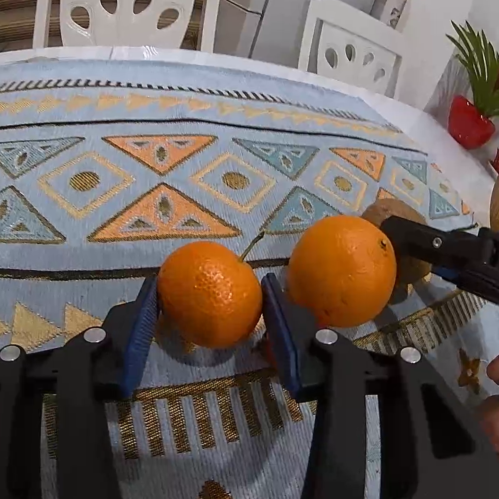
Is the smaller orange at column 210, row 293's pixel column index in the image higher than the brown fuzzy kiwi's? No
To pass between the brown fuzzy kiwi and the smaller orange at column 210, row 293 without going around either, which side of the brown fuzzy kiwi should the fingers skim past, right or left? Left
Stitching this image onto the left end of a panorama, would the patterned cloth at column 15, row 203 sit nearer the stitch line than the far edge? No
